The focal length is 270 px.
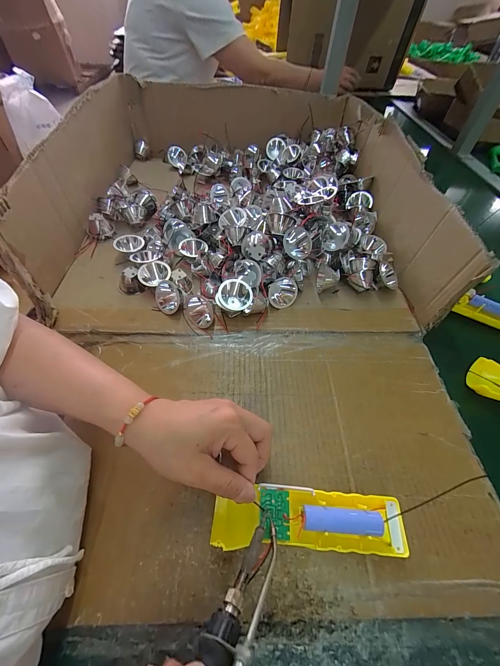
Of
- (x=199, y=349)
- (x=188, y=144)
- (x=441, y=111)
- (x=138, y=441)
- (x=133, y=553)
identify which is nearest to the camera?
(x=138, y=441)

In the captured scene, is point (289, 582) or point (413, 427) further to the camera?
point (413, 427)

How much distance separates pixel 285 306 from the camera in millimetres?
373

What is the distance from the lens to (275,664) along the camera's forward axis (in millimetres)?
196

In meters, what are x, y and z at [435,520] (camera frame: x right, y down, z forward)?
(0.164, 0.165, 0.239)

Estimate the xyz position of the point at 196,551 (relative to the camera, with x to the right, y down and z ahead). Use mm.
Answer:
(-45, 186, 231)

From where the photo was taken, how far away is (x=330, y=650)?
0.200 m

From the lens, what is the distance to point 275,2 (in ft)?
2.698

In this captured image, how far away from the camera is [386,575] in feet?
0.721

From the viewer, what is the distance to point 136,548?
0.759ft

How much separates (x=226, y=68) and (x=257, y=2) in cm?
43.2

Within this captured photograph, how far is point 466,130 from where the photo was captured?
2.115ft

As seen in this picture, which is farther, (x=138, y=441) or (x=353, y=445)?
(x=353, y=445)

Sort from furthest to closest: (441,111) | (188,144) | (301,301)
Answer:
(441,111) → (188,144) → (301,301)

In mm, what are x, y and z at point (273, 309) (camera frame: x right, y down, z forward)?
(33, -33, 381)

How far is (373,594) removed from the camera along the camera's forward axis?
21.3 centimetres

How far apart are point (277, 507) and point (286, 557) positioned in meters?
0.042

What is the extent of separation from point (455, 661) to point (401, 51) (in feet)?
4.942

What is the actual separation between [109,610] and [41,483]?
0.114m

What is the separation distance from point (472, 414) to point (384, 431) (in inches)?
5.42

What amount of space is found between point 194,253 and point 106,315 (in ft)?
0.504

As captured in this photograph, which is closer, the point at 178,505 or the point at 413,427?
the point at 178,505

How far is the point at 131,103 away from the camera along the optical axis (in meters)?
0.531
